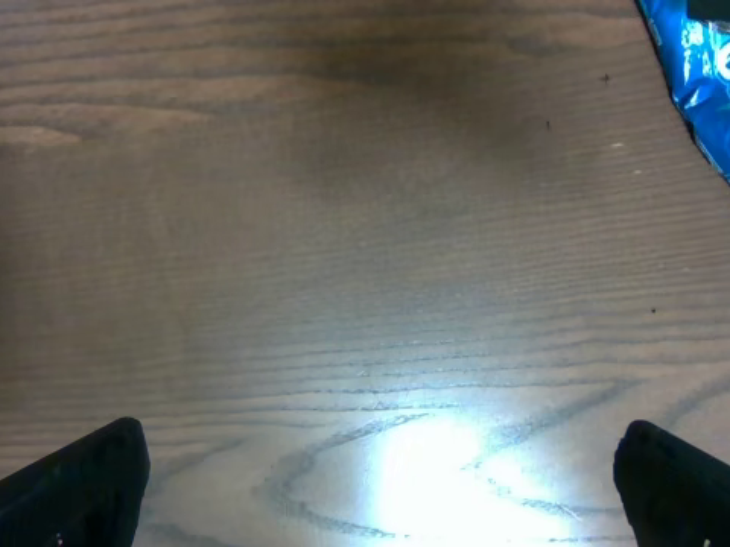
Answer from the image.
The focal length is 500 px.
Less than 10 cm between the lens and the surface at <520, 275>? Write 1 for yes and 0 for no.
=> 0
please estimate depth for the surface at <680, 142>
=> Depth: 25.5 cm.
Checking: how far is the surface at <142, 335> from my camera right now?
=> Looks like 28.5 cm.
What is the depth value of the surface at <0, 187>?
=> Its depth is about 28.5 cm.
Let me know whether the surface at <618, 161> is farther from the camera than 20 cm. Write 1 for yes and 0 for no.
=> 1
